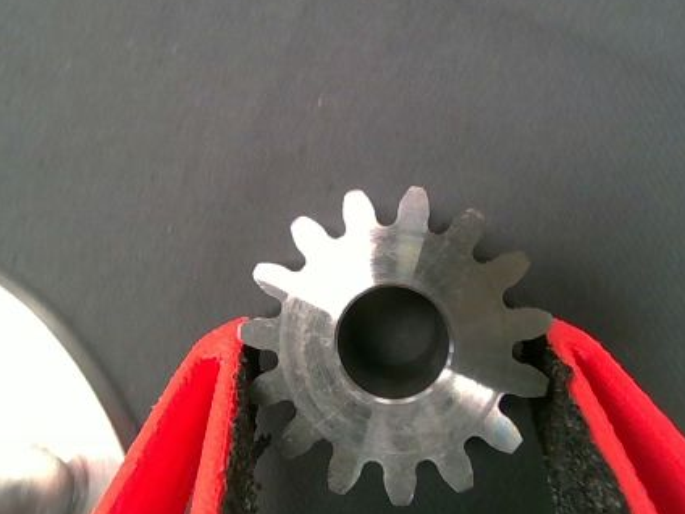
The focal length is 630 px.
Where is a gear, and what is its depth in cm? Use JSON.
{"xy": [398, 433], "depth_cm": 8.2}
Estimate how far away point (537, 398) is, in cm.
9.1
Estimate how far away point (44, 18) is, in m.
0.116
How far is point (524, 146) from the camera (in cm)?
10.8
